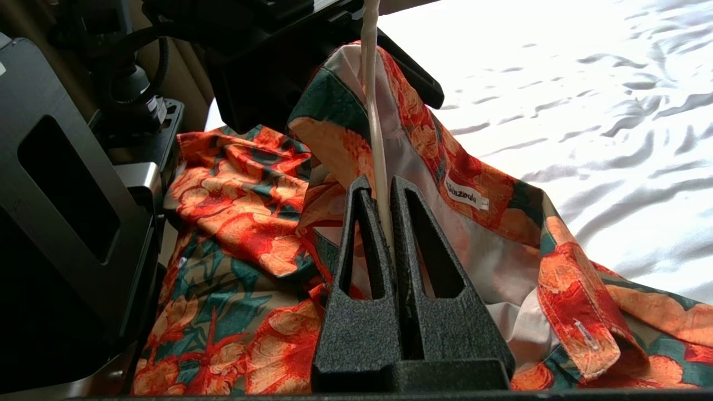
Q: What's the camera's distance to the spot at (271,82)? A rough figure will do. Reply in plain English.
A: 20 cm.
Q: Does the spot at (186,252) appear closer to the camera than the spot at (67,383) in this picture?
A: No
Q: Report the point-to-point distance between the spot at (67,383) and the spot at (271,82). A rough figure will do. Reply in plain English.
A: Looks like 33 cm.
